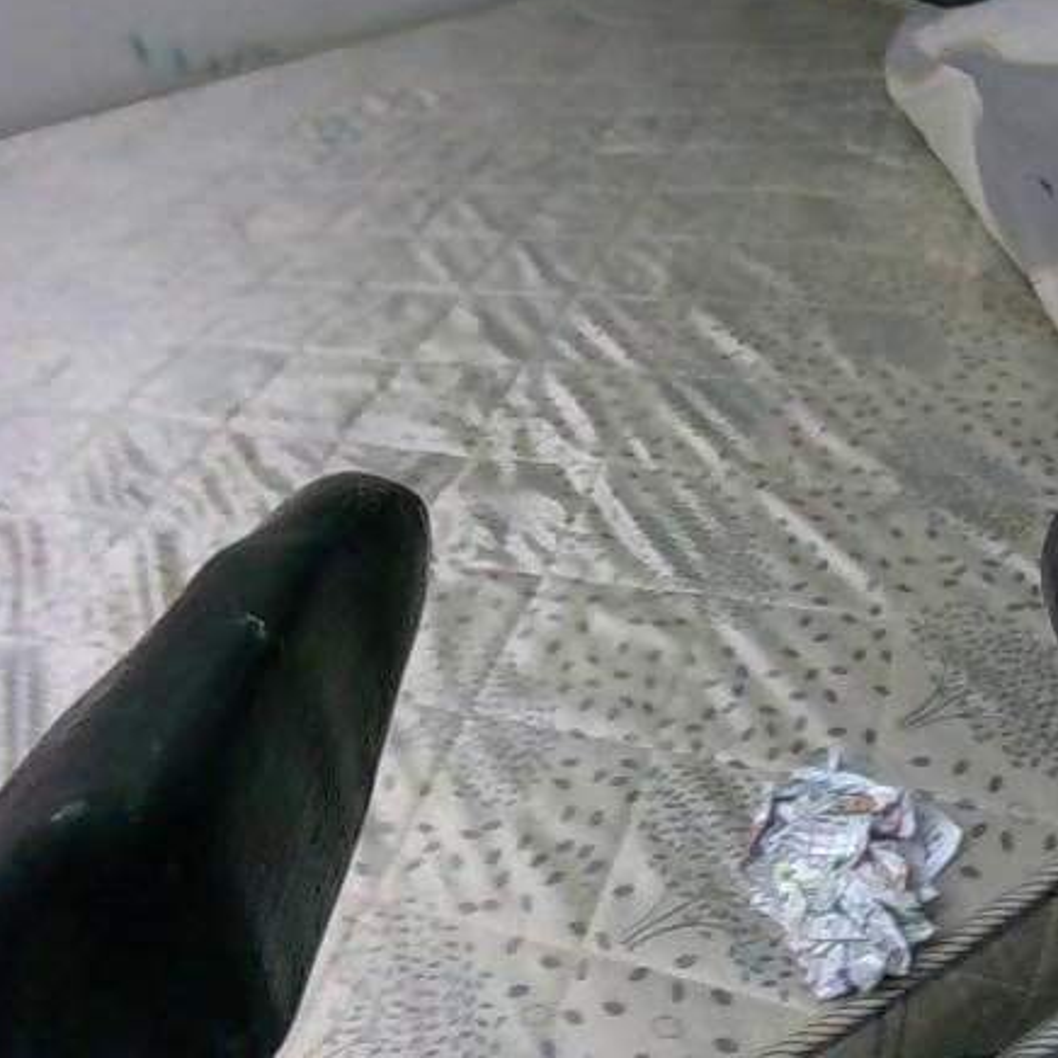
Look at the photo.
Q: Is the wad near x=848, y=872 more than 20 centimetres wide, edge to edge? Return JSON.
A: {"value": false}
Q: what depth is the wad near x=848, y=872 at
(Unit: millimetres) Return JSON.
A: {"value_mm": 390}
